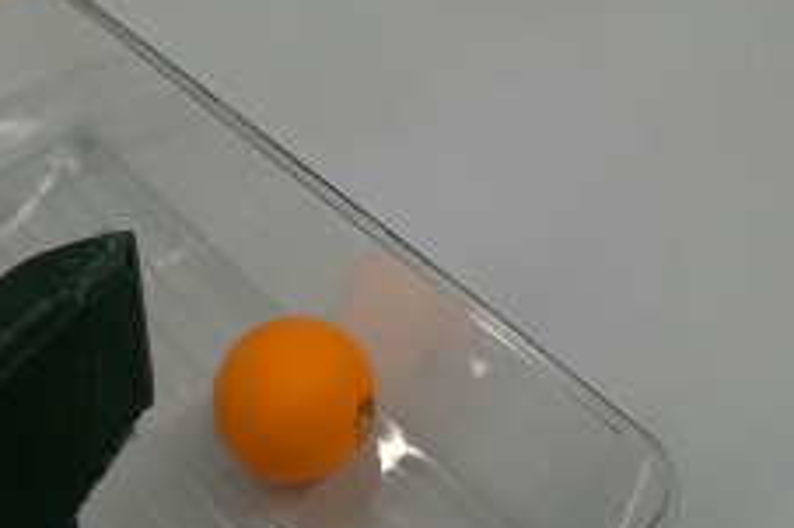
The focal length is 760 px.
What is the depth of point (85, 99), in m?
0.289
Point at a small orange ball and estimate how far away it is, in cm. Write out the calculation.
Location: (295, 379)
Opposite edges: (236, 456), (352, 340)
Size in the image = sqrt((352 - 236)^2 + (456 - 340)^2) = 164 px
Real size: about 3.9 cm
Depth = focal length * real size / size in the image = 760 * 3.9 / 164 = 18.1 cm
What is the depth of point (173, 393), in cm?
22.4
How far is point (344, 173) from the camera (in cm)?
29.3
